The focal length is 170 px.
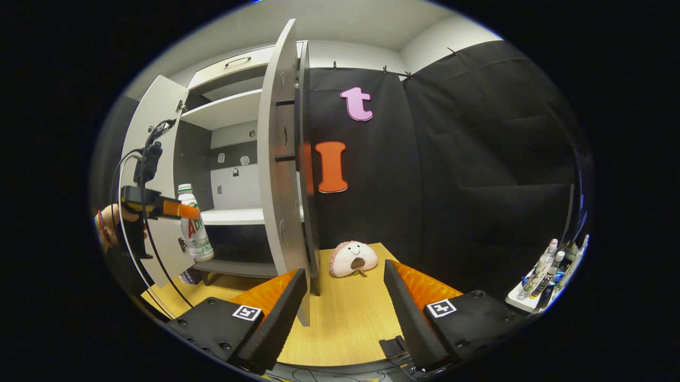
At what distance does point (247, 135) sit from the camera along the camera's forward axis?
69.6 centimetres

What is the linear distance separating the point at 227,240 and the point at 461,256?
137.4cm

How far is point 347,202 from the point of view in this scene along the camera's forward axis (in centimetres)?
96.6

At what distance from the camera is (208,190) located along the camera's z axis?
653 mm

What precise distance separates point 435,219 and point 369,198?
48.0 cm

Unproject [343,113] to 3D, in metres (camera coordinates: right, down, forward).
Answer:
(0.014, -0.565, 0.922)

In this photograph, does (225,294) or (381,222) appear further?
(381,222)

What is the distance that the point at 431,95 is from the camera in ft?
2.664

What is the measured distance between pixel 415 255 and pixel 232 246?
1173mm

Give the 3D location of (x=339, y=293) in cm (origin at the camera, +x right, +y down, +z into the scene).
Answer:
(-0.5, 42.6, 54.5)

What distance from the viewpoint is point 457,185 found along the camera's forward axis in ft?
2.676

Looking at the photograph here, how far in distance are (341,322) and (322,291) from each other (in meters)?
0.196

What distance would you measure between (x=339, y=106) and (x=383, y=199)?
0.715m

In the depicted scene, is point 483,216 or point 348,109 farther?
point 348,109

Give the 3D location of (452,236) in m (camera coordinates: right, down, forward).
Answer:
(0.700, 0.292, 0.864)

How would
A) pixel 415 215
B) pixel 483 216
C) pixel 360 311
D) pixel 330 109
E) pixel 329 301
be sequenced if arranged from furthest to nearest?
pixel 415 215 > pixel 330 109 > pixel 483 216 > pixel 329 301 > pixel 360 311

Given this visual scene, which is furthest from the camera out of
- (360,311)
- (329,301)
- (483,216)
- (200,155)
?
(483,216)

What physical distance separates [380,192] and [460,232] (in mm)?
592

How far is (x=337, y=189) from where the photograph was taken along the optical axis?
3.101 feet

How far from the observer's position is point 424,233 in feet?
3.464

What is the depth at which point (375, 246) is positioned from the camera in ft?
3.229

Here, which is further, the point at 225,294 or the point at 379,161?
the point at 379,161

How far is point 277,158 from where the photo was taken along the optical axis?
0.232m
